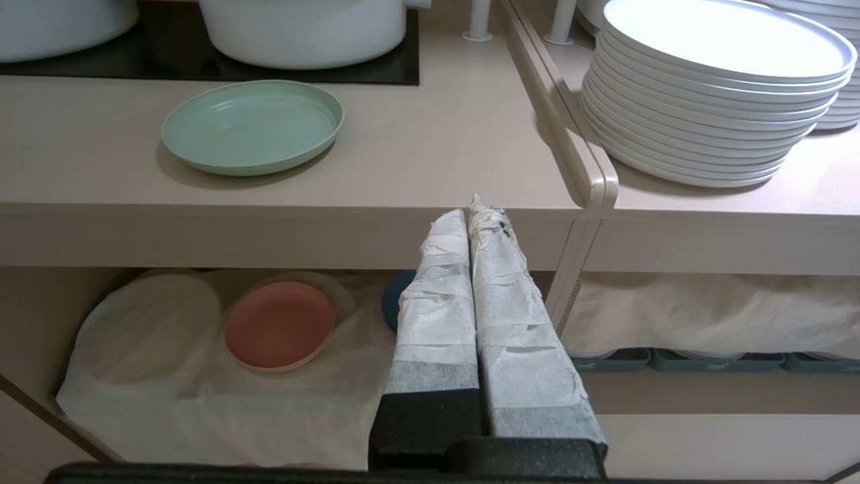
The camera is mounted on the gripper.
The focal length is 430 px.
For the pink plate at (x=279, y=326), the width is 19.6 centimetres.
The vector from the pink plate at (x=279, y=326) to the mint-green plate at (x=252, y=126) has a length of 41.5 centimetres.
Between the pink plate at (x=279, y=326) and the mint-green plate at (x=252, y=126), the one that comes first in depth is the mint-green plate.
